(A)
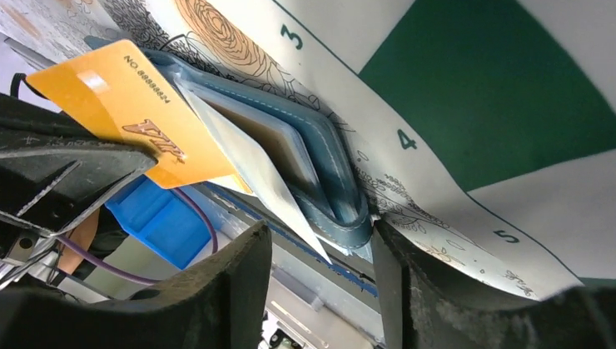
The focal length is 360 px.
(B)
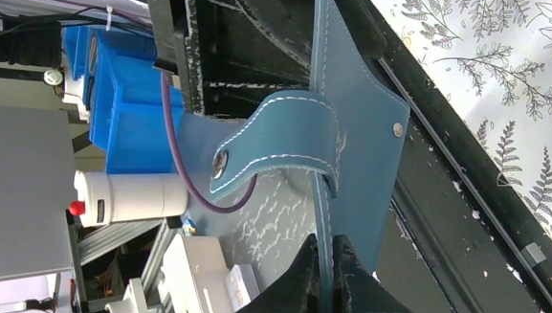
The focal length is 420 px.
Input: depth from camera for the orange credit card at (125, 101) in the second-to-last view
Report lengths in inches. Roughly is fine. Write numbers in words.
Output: Six inches.
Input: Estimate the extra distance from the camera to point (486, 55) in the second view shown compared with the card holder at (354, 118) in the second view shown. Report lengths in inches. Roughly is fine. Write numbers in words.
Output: Five inches.
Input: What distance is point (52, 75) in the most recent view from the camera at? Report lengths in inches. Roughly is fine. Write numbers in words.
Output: Fifty-one inches.
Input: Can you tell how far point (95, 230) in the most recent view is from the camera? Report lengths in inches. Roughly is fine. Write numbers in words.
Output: Ninety-eight inches.
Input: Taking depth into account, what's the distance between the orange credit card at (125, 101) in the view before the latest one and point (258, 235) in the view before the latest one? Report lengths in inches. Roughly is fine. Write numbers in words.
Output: Three inches.
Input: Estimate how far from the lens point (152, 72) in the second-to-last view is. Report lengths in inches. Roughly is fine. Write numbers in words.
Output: Six inches.
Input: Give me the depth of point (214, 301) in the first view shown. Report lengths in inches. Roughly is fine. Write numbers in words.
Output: Three inches.
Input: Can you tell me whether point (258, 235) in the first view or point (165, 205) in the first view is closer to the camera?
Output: Point (258, 235) in the first view.
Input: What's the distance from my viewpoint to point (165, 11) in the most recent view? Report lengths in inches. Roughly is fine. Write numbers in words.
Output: Seven inches.
